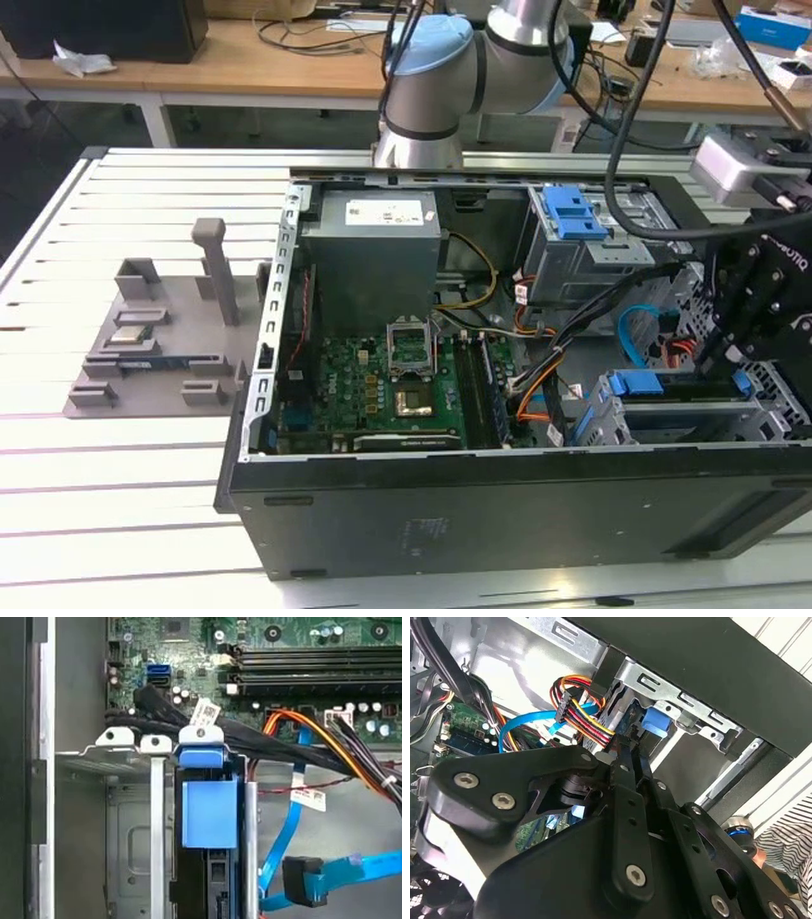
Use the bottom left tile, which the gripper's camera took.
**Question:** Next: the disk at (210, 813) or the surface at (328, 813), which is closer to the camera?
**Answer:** disk at (210, 813)

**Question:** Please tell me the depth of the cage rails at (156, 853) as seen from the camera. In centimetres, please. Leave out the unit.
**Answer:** 17.1

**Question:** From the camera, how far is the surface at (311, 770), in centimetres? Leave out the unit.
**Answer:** 26.6

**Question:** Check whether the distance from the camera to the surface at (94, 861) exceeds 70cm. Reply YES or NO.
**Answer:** NO

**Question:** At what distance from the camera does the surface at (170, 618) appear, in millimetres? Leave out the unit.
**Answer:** 319

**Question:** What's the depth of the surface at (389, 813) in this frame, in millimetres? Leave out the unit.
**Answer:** 317

